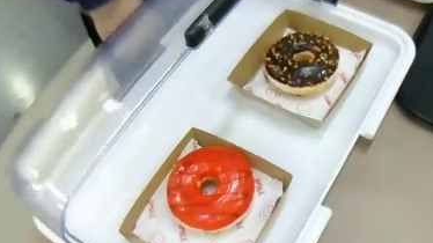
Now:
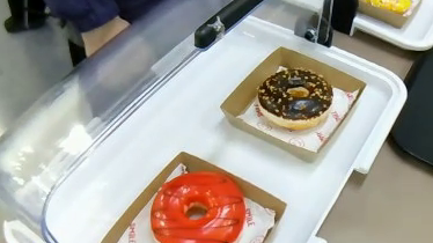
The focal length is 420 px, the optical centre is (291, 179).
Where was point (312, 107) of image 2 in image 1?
[317, 72]
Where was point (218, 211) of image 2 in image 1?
[227, 186]
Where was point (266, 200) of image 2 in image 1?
[274, 172]
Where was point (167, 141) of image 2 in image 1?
[179, 116]
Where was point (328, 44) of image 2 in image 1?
[334, 2]
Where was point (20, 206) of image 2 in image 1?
[41, 209]
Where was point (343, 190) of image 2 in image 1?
[349, 156]
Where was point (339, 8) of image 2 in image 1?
out of view
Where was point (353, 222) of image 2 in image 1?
[359, 187]
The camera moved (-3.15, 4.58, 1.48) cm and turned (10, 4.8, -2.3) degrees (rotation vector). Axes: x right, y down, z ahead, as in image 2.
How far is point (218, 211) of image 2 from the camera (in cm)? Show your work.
Match in image 1: (227, 186)
Lens distortion: small
Without the rotation = (227, 186) rotated by (-10, -4.8, 2.3) degrees = (187, 258)
Shift in y = 258 − 211 = 47 px
Pixels from centre = 258 − 179 = 79 px
Depth = (focal length × move down − pixels from centre × move ahead) ÷ shift = (420 × 4.58 − 79 × 1.48) ÷ 47 = (1923.6 − 116.92) ÷ 47 = 1806.68 ÷ 47 = 38.4 cm
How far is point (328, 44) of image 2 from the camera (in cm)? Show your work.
Match in image 1: (334, 2)
Lens distortion: too large to triangulate
Depth by eye ≈ 56.4 cm
